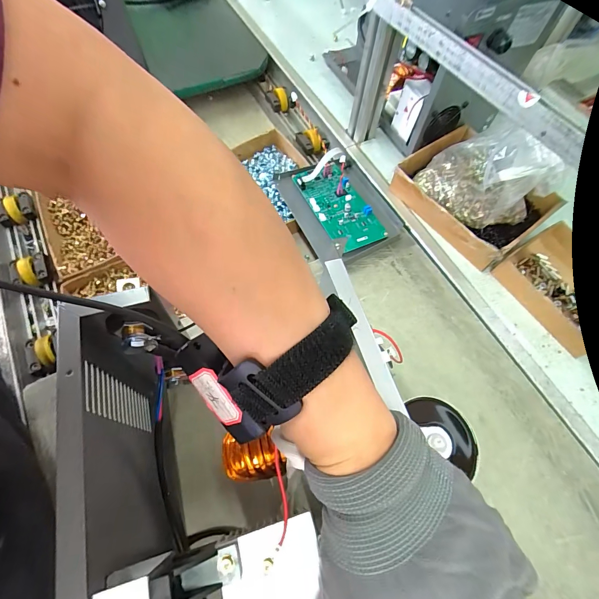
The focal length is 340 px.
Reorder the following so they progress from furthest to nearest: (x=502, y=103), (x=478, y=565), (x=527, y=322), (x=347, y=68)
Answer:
(x=347, y=68)
(x=527, y=322)
(x=502, y=103)
(x=478, y=565)

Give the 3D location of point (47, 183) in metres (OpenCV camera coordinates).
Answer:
(-0.102, -0.047, 0.137)

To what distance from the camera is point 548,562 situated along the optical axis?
37.8 cm

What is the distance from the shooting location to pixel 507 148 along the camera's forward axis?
1.524 feet

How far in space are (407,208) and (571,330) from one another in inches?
11.93

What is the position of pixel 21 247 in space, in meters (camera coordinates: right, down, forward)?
(-0.473, -0.089, 0.576)

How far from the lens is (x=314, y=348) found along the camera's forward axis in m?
0.154

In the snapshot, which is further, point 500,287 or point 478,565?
point 500,287

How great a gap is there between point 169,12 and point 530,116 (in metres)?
0.841

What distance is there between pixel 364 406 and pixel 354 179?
1.783 feet

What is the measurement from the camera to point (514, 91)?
33.7cm

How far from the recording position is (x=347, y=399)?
0.159 meters

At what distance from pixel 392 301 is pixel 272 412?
393 mm

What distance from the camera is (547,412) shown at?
1.469 feet

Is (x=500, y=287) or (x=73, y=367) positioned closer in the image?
(x=73, y=367)

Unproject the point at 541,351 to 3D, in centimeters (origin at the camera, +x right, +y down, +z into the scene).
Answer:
(34.8, 7.5, 48.6)

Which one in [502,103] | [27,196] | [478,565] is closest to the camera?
[478,565]

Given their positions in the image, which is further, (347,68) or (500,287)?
(347,68)

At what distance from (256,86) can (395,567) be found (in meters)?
0.835

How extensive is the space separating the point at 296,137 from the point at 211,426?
1.844 feet

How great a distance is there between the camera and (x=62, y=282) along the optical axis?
1.783ft

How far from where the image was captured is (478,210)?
1.682 feet

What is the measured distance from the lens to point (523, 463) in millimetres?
422
